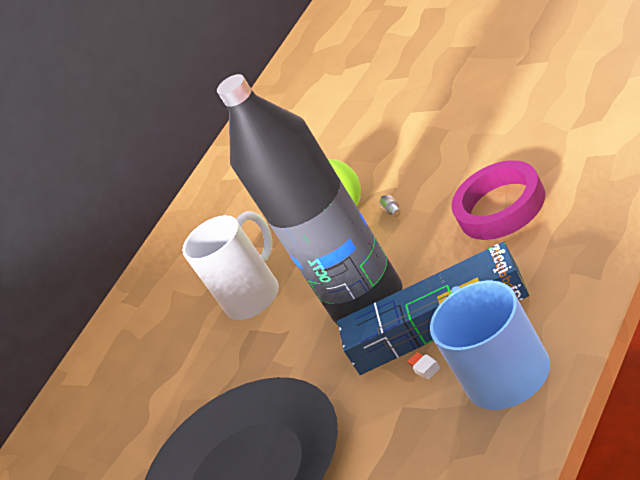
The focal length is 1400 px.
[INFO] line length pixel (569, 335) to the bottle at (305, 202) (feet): 1
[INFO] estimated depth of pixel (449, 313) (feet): 4
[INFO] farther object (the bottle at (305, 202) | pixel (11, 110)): pixel (11, 110)
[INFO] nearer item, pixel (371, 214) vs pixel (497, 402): pixel (497, 402)
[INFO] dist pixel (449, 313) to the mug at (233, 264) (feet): 1
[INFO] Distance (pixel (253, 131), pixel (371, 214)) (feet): 1
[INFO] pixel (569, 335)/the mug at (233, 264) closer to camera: pixel (569, 335)
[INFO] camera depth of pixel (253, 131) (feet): 5
